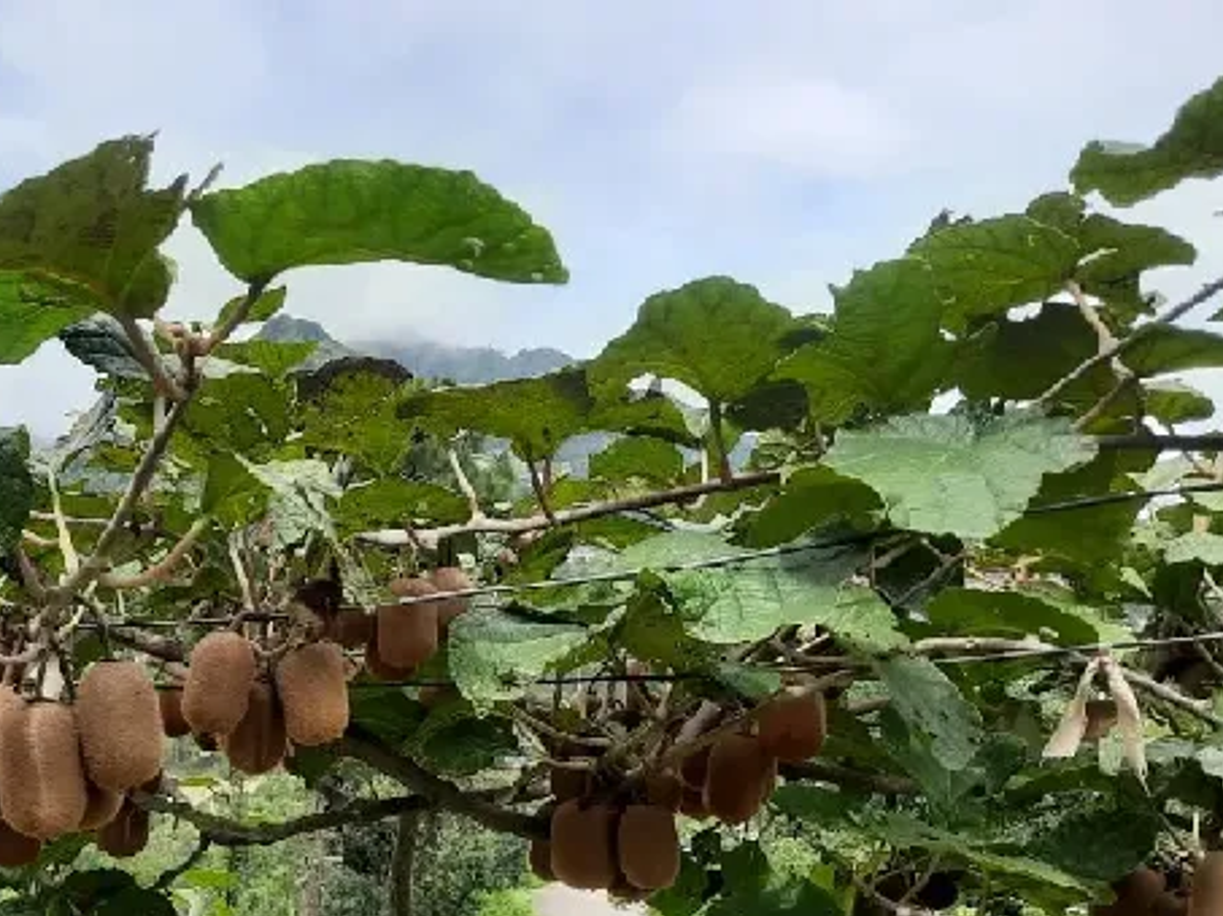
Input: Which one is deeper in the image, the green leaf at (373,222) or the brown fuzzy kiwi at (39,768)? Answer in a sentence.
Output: As for the brown fuzzy kiwi at (39,768) and the green leaf at (373,222), the farther away is the brown fuzzy kiwi.
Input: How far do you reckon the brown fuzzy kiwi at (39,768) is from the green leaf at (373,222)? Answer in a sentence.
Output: The distance separating the brown fuzzy kiwi at (39,768) and the green leaf at (373,222) is roughly 32.4 cm.
